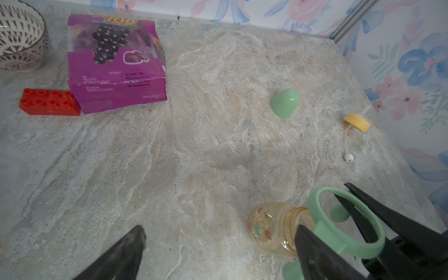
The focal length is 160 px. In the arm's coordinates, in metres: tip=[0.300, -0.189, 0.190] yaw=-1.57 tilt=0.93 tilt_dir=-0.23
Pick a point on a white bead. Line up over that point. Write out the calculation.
White bead: at (348, 158)
Spot straight below the gripper: (189, 223)
Gap right in the image: about 0.381 m
Gap up in the image: about 0.132 m
Image right, in the arm's axes = (cos(yaw), sin(yaw)) = (cos(-1.57), sin(-1.57)) = (0.001, -1.000)
Image up, in the arm's axes = (-sin(yaw), cos(yaw)) = (1.000, 0.001)
Move = gap right * image right + gap up * image up = 0.381 * (0.001, -1.000) + 0.132 * (1.000, 0.001) = (0.132, -0.381) m
Target = tip + move = (0.300, -0.189) + (0.132, -0.381) = (0.432, -0.570) m
Length of the move = sqrt(0.132^2 + (-0.381)^2) = 0.403 m
Lined up to begin with (within 0.02 m)? 0.403 >= 0.02, so no
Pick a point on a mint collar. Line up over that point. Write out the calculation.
Mint collar: at (326, 233)
Spot straight below the gripper: (189, 223)
Gap right in the image: about 0.101 m
Gap up in the image: about -0.006 m
Image right, in the arm's axes = (cos(yaw), sin(yaw)) = (cos(-1.57), sin(-1.57)) = (0.001, -1.000)
Image up, in the arm's axes = (-sin(yaw), cos(yaw)) = (1.000, 0.001)
Move = gap right * image right + gap up * image up = 0.101 * (0.001, -1.000) + (-0.006) * (1.000, 0.001) = (-0.006, -0.101) m
Target = tip + move = (0.300, -0.189) + (-0.006, -0.101) = (0.294, -0.290) m
Length of the move = sqrt((-0.006)^2 + (-0.101)^2) = 0.101 m
Lined up to begin with (within 0.02 m)? 0.101 >= 0.02, so no
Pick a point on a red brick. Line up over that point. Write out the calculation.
Red brick: at (50, 102)
Spot straight below the gripper: (189, 223)
Gap right in the image: about -0.221 m
Gap up in the image: about 0.156 m
Image right, in the arm's axes = (cos(yaw), sin(yaw)) = (cos(-1.57), sin(-1.57)) = (0.001, -1.000)
Image up, in the arm's axes = (-sin(yaw), cos(yaw)) = (1.000, 0.001)
Move = gap right * image right + gap up * image up = -0.221 * (0.001, -1.000) + 0.156 * (1.000, 0.001) = (0.156, 0.221) m
Target = tip + move = (0.300, -0.189) + (0.156, 0.221) = (0.456, 0.032) m
Length of the move = sqrt(0.156^2 + 0.221^2) = 0.271 m
Lined up to begin with (within 0.02 m)? 0.271 >= 0.02, so no
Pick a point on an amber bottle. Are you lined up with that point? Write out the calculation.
Amber bottle: at (269, 225)
Spot straight below the gripper: (189, 223)
Gap right in the image: about 0.100 m
Gap up in the image: about -0.002 m
Image right, in the arm's axes = (cos(yaw), sin(yaw)) = (cos(-1.57), sin(-1.57)) = (0.001, -1.000)
Image up, in the arm's axes = (-sin(yaw), cos(yaw)) = (1.000, 0.001)
Move = gap right * image right + gap up * image up = 0.100 * (0.001, -1.000) + (-0.002) * (1.000, 0.001) = (-0.002, -0.100) m
Target = tip + move = (0.300, -0.189) + (-0.002, -0.100) = (0.298, -0.289) m
Length of the move = sqrt((-0.002)^2 + (-0.100)^2) = 0.100 m
Lined up (within 0.02 m)? 0.100 >= 0.02, so no
